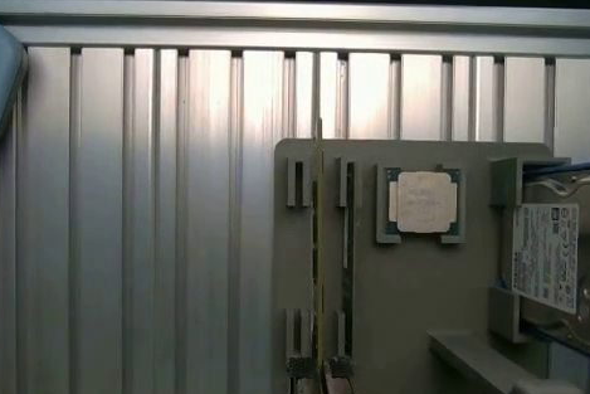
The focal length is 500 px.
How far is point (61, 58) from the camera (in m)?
0.366
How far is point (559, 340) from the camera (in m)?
0.296
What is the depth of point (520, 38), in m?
0.376
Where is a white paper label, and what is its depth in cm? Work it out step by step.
Pixel: (546, 227)
Endpoints: (544, 303), (546, 204)
Span in the image = √((546 − 544)² + (303 − 204)²) = 99 px
Physical span ≈ 6.1 cm
Depth = focal length × physical span / span in the image = 500 × 6.1 / 99 = 30.8 cm
